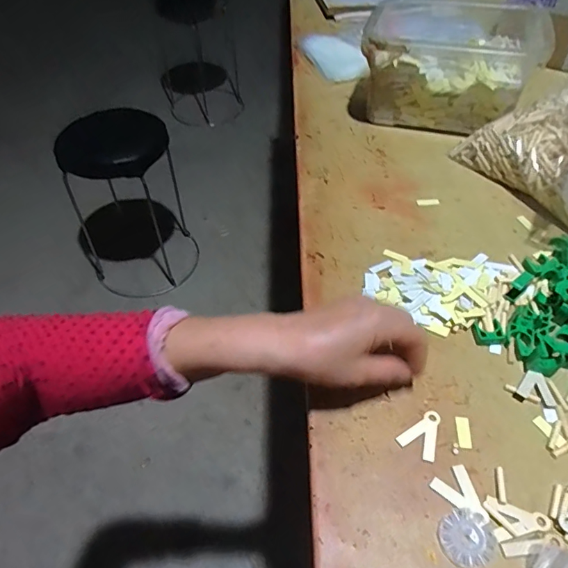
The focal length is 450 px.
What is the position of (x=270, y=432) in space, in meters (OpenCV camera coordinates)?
(-0.035, 0.367, 1.081)

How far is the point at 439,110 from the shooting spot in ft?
2.167

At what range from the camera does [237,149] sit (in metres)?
1.884

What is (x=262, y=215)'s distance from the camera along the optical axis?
1660 millimetres

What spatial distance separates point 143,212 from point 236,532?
1115 millimetres

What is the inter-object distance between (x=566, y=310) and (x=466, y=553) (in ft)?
0.843

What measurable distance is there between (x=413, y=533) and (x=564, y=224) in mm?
409

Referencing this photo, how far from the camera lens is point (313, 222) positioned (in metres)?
0.551

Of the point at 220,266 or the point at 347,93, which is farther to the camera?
the point at 220,266

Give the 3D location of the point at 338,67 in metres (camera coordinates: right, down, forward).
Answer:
(0.092, -0.368, 0.796)

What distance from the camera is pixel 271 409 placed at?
1102 millimetres

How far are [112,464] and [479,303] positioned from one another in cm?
90.8

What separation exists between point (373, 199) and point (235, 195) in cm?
114.3

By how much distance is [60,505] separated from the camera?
0.949 m

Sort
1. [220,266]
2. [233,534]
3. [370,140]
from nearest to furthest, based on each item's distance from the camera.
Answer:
[370,140] < [233,534] < [220,266]

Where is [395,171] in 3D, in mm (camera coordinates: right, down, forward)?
(150, -152, 627)

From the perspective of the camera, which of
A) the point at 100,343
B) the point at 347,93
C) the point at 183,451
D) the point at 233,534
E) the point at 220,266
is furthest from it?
the point at 220,266

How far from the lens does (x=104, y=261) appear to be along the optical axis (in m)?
1.489

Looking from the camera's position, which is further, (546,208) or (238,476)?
(238,476)

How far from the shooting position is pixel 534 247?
1.731 feet

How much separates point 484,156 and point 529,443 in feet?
1.265

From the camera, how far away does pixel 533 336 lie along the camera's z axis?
0.433 metres

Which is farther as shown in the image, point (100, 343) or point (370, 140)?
point (370, 140)
